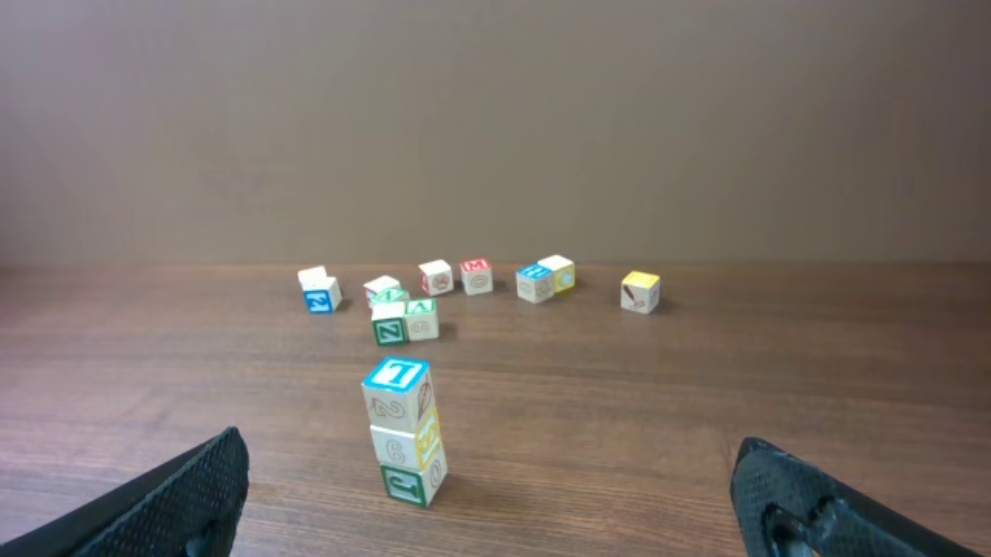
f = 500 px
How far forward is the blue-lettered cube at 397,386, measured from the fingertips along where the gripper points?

around 15.8 centimeters

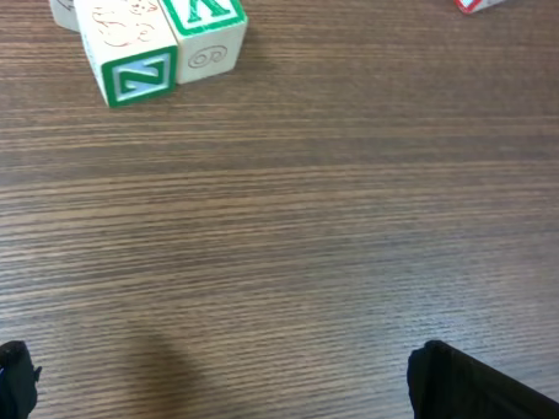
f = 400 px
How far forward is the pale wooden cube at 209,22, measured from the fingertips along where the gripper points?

around 10.1 centimeters

